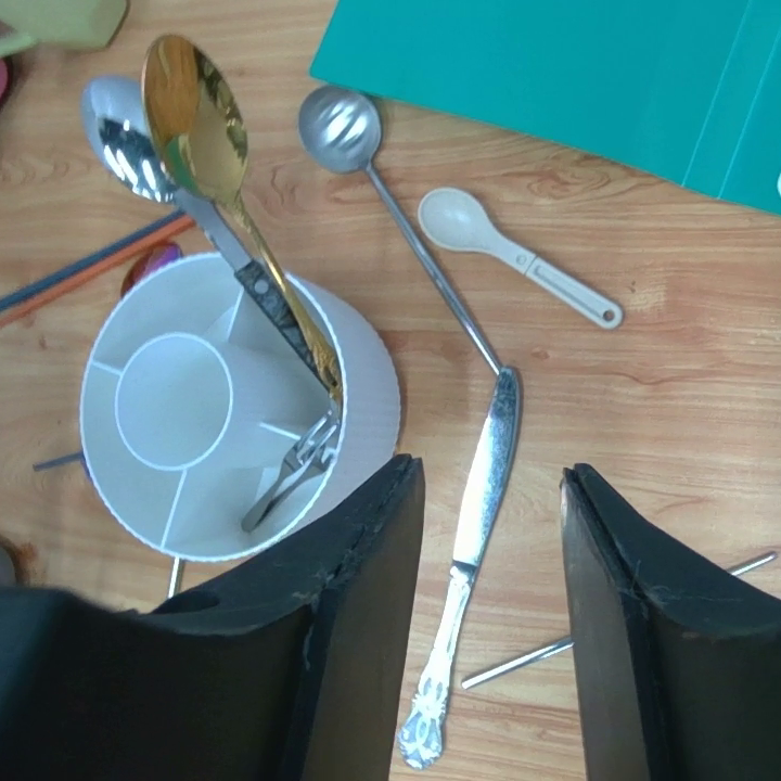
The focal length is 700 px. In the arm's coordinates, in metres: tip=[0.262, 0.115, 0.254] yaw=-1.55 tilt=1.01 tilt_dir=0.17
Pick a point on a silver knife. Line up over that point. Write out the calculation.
Silver knife: at (421, 733)
Going straight down, the gripper lands at: (600, 465)
Offset right in the picture: about -0.103 m
Offset up in the picture: about -0.150 m
Picture right, in the arm's axes = (cos(yaw), sin(yaw)) = (cos(-1.55), sin(-1.55)) = (0.021, -1.000)
Picture up, in the arm's axes = (-sin(yaw), cos(yaw)) = (1.000, 0.021)
Move = offset right * picture right + offset up * picture up = -0.103 * (0.021, -1.000) + (-0.150) * (1.000, 0.021) = (-0.152, 0.100) m
Target = tip + move = (0.262, 0.115) + (-0.152, 0.100) = (0.110, 0.215) m
Length of the move = sqrt((-0.152)^2 + 0.100^2) = 0.182 m
Lined up before the move (within 0.02 m)? 0.182 >= 0.02, so no
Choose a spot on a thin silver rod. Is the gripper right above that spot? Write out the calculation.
Thin silver rod: at (470, 681)
Going straight down, the gripper lands at: (600, 465)
Offset right in the picture: about -0.076 m
Offset up in the picture: about -0.120 m
Picture right, in the arm's axes = (cos(yaw), sin(yaw)) = (cos(-1.55), sin(-1.55)) = (0.021, -1.000)
Picture up, in the arm's axes = (-sin(yaw), cos(yaw)) = (1.000, 0.021)
Move = offset right * picture right + offset up * picture up = -0.076 * (0.021, -1.000) + (-0.120) * (1.000, 0.021) = (-0.122, 0.073) m
Target = tip + move = (0.262, 0.115) + (-0.122, 0.073) = (0.140, 0.188) m
Length of the move = sqrt((-0.122)^2 + 0.073^2) = 0.142 m
Lined up (within 0.02 m)? 0.142 >= 0.02, so no
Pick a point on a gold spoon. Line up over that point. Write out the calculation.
Gold spoon: at (190, 104)
Going straight down, the gripper lands at: (600, 465)
Offset right in the picture: about -0.145 m
Offset up in the picture: about 0.145 m
Picture right, in the arm's axes = (cos(yaw), sin(yaw)) = (cos(-1.55), sin(-1.55)) = (0.021, -1.000)
Picture up, in the arm's axes = (-sin(yaw), cos(yaw)) = (1.000, 0.021)
Move = offset right * picture right + offset up * picture up = -0.145 * (0.021, -1.000) + 0.145 * (1.000, 0.021) = (0.142, 0.148) m
Target = tip + move = (0.262, 0.115) + (0.142, 0.148) = (0.404, 0.263) m
Length of the move = sqrt(0.142^2 + 0.148^2) = 0.205 m
Lined up before the move (within 0.02 m)? 0.205 >= 0.02, so no
